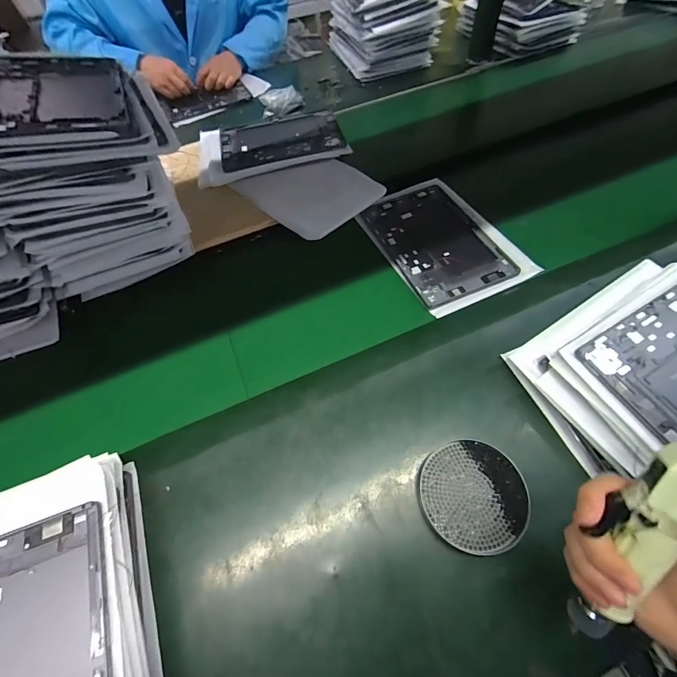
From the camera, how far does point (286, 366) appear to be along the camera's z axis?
0.549m

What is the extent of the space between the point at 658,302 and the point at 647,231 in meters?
0.206

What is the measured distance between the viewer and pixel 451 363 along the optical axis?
18.14 inches

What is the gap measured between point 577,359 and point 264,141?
2.316 ft

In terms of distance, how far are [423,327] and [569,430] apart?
217 mm

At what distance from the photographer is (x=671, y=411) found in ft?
1.166

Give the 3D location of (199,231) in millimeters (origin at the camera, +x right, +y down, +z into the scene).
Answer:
(-290, -224, 710)

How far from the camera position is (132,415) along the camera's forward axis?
526mm

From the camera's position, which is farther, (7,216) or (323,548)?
(7,216)

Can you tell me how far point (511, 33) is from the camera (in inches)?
32.31

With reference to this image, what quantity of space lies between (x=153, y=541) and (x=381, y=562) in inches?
9.90

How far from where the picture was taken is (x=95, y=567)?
0.308 metres

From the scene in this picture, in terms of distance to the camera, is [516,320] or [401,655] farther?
[516,320]

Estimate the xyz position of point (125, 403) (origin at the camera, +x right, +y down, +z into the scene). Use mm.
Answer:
(-330, 100, 525)

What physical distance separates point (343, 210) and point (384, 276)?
0.550 feet

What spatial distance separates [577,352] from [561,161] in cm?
54.1

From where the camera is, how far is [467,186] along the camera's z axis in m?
0.775

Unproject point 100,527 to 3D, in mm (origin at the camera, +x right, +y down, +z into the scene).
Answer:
(-229, 182, 326)

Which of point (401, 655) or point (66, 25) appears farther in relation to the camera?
point (66, 25)

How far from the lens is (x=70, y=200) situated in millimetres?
446

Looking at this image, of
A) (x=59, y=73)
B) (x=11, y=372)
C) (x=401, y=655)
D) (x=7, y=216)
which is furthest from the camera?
(x=11, y=372)

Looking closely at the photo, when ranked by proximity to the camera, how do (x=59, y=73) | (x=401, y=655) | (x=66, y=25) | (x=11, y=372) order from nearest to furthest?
(x=401, y=655), (x=59, y=73), (x=11, y=372), (x=66, y=25)

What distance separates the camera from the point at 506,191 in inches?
28.95
